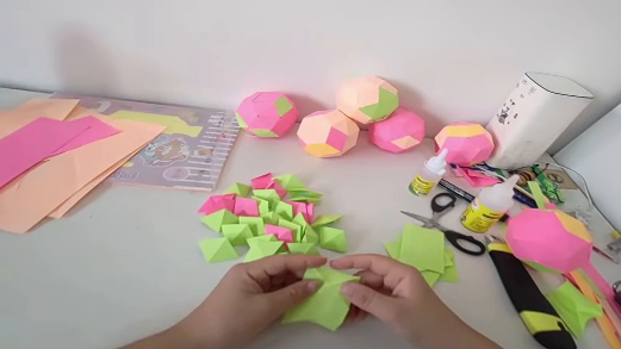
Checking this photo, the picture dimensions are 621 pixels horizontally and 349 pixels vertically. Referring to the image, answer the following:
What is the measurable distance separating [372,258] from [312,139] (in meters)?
0.232

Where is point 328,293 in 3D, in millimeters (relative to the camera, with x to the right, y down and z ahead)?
(19, 139, 396)

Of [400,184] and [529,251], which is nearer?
[529,251]

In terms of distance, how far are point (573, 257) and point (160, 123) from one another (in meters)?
0.594

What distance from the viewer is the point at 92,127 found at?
0.580 meters

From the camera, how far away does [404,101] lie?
61.1 centimetres

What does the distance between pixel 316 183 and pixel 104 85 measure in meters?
0.415

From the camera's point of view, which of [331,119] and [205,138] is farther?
[205,138]

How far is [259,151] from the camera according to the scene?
591 mm

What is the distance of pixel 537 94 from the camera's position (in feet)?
1.658

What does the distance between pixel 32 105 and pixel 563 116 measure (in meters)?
0.793

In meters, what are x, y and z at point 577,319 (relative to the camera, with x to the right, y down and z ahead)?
(0.290, 0.204, 0.447)

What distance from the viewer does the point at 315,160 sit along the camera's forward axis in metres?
0.596

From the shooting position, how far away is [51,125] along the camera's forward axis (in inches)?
22.37

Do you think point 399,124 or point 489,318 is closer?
point 489,318

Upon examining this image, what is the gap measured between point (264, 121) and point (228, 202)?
158mm

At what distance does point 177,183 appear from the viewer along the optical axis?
1.710 ft

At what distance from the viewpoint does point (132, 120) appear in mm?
602

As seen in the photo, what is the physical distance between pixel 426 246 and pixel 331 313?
16.2 cm

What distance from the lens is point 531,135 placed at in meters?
0.562

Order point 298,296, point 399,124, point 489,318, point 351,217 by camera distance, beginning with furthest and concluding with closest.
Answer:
point 399,124 > point 351,217 > point 489,318 > point 298,296

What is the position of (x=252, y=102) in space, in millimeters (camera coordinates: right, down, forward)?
(-87, -141, 563)

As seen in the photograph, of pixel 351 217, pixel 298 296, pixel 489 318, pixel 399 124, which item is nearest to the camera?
pixel 298 296
